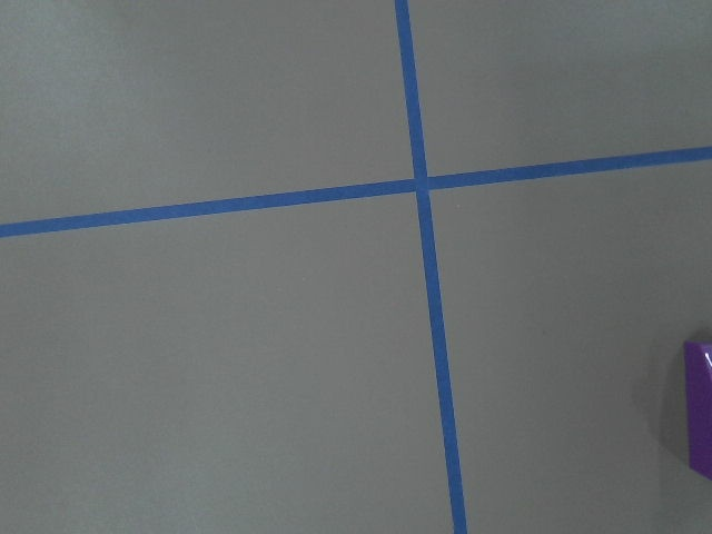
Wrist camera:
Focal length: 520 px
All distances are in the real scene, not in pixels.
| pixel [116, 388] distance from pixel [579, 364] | 34.8 centimeters |
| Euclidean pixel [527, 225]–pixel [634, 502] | 22.0 centimeters |
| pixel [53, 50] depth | 39.8 centimeters |
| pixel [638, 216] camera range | 38.7 centimeters |
